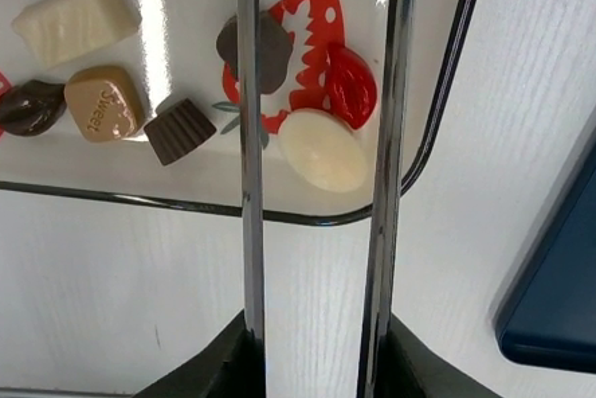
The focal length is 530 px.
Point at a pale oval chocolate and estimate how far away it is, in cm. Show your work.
Position in the image: (324, 151)
Endpoints: (288, 115), (360, 188)
Apparent size = √((360 - 288)² + (188 - 115)²) = 103 px
True size ≈ 4.0 cm
Distance from the camera = focal length · true size / apparent size = 530 · 4.0 / 103 = 20.6 cm
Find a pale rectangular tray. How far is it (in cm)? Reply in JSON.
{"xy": [100, 164], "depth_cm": 22.2}
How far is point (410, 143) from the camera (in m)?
0.209
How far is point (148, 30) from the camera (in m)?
0.192
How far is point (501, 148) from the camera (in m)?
0.227
